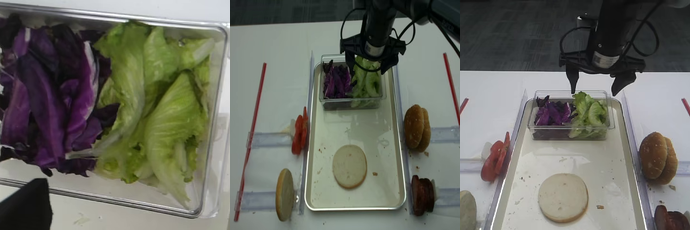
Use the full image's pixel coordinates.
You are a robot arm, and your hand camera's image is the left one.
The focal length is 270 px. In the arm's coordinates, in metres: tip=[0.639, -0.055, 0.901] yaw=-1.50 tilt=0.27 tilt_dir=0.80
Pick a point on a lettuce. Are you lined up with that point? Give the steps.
Lettuce: at (158, 111)
Spot straight below the gripper: (162, 150)
Gap right in the picture ≈ -0.003 m
Gap up in the picture ≈ 0.029 m
Picture right, in the arm's axes = (cos(yaw), sin(yaw)) = (cos(-1.50), sin(-1.50)) = (0.071, -0.997)
Picture up, in the arm's axes = (-sin(yaw), cos(yaw)) = (0.997, 0.071)
Move = gap right * picture right + gap up * picture up = -0.003 * (0.071, -0.997) + 0.029 * (0.997, 0.071) = (0.029, 0.005) m
New position = tip + move = (0.639, -0.055) + (0.029, 0.005) = (0.668, -0.050) m
Length of the move = sqrt(0.029^2 + 0.005^2) = 0.029 m
Lined up (within 0.02 m)? 0.029 >= 0.02, so no
